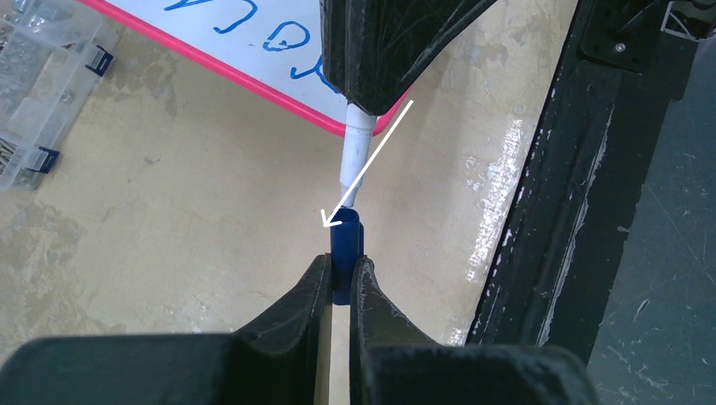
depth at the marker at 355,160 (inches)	4.7
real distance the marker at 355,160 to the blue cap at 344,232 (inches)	1.1
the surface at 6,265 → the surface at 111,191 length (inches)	5.1
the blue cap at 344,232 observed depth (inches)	5.1
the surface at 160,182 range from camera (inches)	14.8
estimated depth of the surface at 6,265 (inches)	14.6
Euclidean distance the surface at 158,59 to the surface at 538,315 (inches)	18.7
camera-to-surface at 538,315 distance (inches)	13.7
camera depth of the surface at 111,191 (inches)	14.8
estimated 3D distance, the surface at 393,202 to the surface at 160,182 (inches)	9.6
